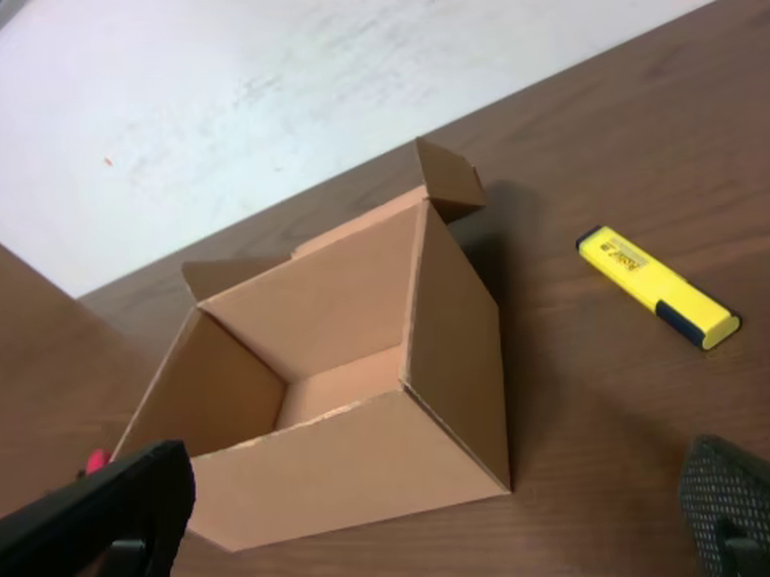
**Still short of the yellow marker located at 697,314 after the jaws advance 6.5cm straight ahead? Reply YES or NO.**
YES

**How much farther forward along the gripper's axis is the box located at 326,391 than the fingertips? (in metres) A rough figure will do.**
Around 0.25m to go.

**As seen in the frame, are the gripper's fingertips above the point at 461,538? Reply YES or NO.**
YES.

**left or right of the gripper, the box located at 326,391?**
Left.

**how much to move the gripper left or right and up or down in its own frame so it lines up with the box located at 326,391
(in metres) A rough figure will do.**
The in-plane displacement from the gripper axis to the box located at 326,391 amounts to 0.08m to the left and 0.16m down.

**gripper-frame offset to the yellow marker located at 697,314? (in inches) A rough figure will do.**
It's 5in to the right, 2in down and 6in forward in the gripper's frame.

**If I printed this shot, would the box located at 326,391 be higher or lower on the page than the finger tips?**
The box located at 326,391 is higher in the shot.

